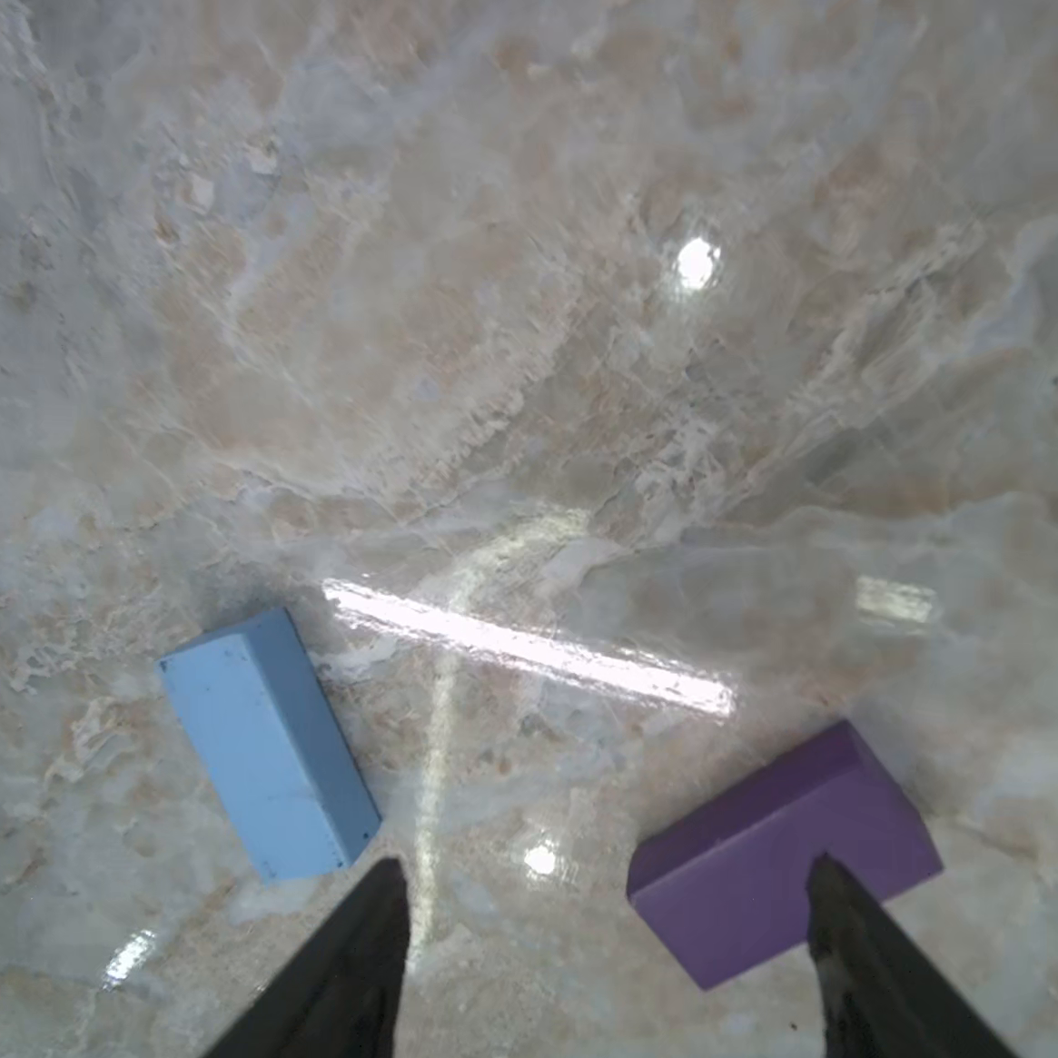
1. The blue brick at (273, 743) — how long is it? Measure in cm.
6.2 cm.
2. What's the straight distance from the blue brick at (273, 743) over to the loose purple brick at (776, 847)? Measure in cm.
11.7 cm.
